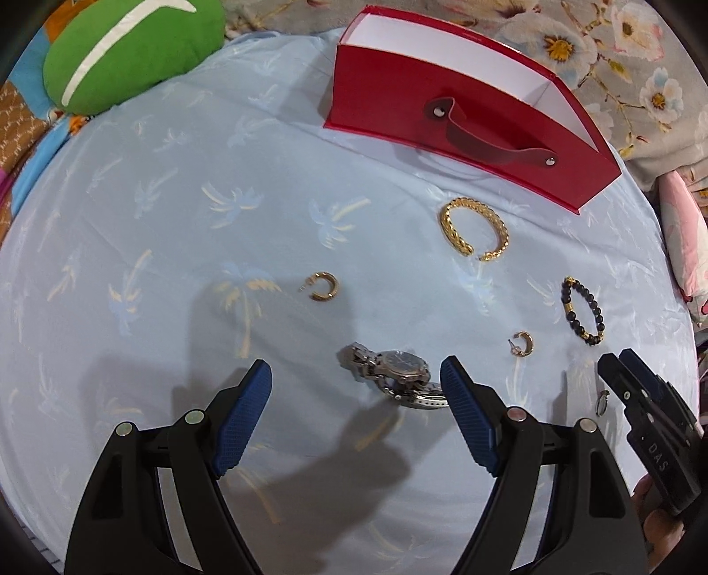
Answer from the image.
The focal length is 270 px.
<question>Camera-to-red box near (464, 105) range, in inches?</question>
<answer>about 7.1 inches</answer>
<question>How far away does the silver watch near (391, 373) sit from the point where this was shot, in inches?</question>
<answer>about 5.1 inches</answer>
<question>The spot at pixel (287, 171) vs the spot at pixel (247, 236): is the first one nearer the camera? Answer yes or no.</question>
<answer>no</answer>
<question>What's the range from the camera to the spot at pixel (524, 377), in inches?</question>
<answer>about 6.0 inches</answer>
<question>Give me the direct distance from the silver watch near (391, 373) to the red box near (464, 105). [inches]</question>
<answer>about 8.6 inches</answer>
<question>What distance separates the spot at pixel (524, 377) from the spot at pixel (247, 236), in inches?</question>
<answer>about 8.2 inches</answer>
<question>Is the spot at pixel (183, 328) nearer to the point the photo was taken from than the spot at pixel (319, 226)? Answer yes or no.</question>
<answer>yes</answer>
